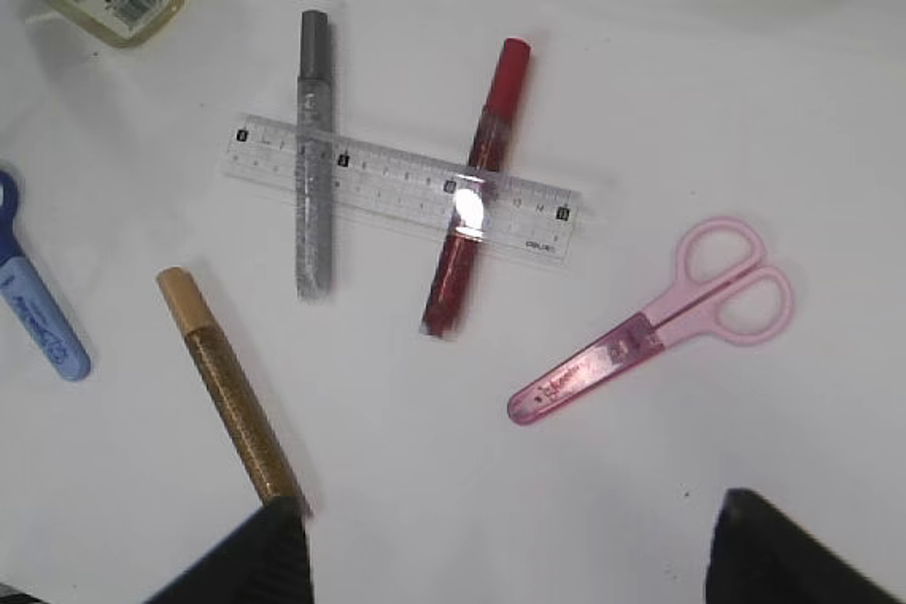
Q: What up/down adjustment of the end effector, in its own frame, centers it on the silver glue pen?
A) 2.1 in up B) 2.1 in down
A: A) 2.1 in up
Q: Range to the pink scissors?
A) 7.1 in B) 12.4 in
A: B) 12.4 in
Q: Along the line the hand is pointing, how far ahead of the fingertips does the silver glue pen lie?
A) 10.9 in B) 50.2 in C) 5.1 in D) 23.4 in
A: A) 10.9 in
Q: Estimate the distance between the fingertips and the ruler.
A) 2.8 in B) 8.5 in C) 1.6 in D) 4.9 in
A: B) 8.5 in
Q: In the photo, does the pink scissors appear to the left of the hand?
A) No B) Yes
A: A) No
